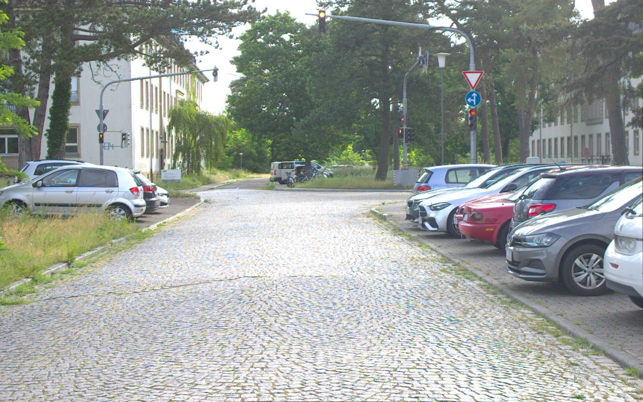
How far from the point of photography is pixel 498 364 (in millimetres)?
8781

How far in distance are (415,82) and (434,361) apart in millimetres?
57679

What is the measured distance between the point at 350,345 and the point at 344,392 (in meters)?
2.04

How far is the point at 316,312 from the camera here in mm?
11653

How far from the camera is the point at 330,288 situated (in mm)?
13784

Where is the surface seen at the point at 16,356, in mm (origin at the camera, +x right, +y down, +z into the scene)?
(-2445, 1280, 9276)

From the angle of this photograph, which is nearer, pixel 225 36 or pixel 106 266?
pixel 106 266

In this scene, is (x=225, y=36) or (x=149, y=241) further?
(x=225, y=36)

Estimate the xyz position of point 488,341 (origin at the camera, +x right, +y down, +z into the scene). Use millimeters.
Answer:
(1480, 1252, 10036)

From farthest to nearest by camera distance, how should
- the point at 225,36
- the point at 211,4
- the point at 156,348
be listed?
1. the point at 225,36
2. the point at 211,4
3. the point at 156,348

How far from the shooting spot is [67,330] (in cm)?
1060

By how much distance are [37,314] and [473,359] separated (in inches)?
203

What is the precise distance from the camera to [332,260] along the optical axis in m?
18.0

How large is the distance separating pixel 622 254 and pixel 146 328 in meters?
4.78

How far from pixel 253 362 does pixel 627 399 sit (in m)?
2.74

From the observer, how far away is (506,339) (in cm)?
1020

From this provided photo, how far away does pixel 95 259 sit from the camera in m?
19.2

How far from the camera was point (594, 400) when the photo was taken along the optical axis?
7591 mm

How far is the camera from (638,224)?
11085mm

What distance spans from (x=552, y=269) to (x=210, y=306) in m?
4.02

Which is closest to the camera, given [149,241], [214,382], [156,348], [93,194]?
[214,382]

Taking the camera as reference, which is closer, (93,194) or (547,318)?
(547,318)

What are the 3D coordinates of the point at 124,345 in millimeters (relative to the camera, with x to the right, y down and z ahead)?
(-1645, 1239, 9662)
